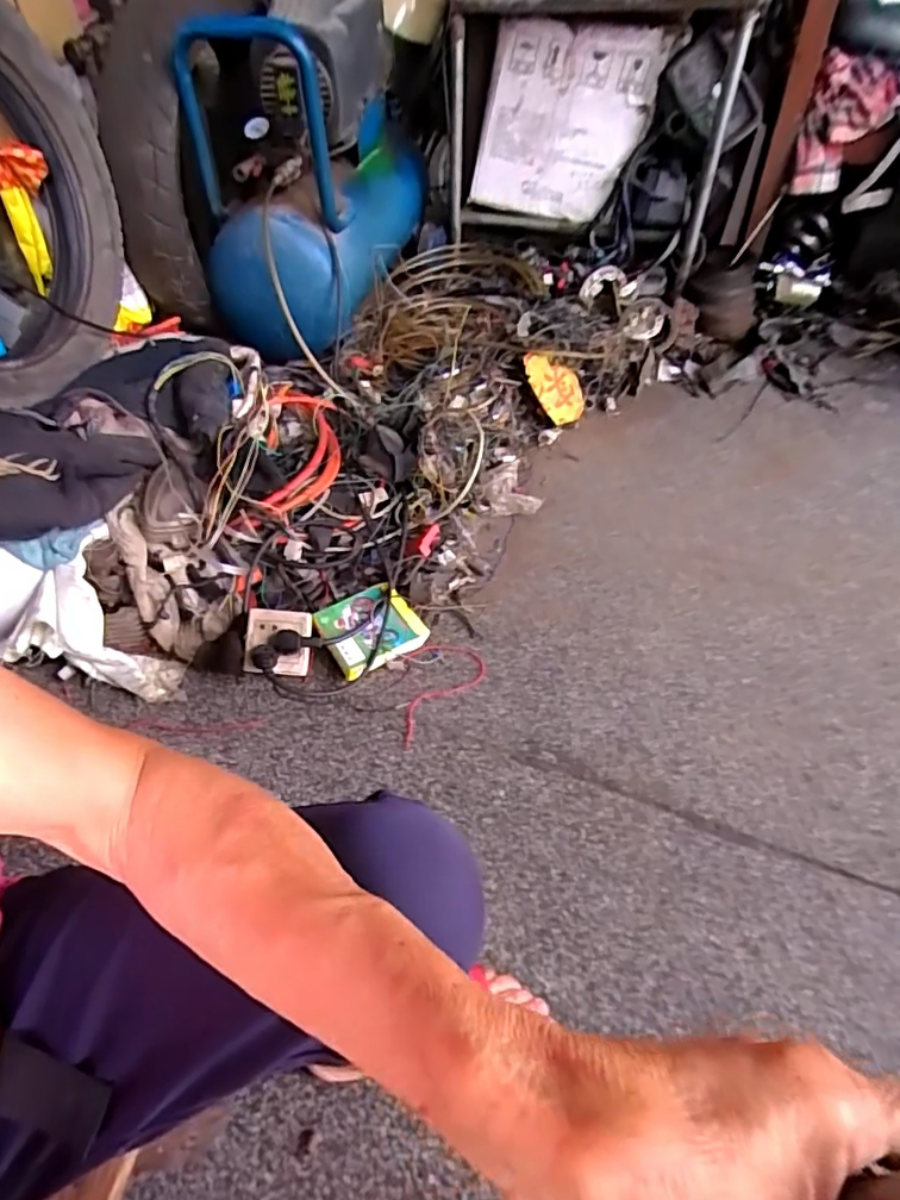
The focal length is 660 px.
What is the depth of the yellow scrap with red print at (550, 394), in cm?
119.1
